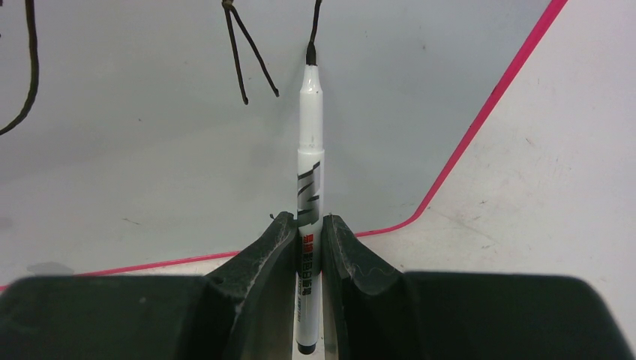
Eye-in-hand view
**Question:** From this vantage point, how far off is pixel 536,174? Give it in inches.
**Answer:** It's roughly 11.6 inches from the lens.

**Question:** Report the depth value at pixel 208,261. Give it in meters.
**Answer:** About 0.251 meters.

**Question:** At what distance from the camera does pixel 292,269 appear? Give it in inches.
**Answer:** Somewhere near 4.3 inches.

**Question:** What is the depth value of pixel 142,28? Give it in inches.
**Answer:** Its depth is about 3.5 inches.

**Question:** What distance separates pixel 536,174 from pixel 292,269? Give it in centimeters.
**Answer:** Straight line: 28.2 centimeters.

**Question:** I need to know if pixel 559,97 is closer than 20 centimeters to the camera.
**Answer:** No.

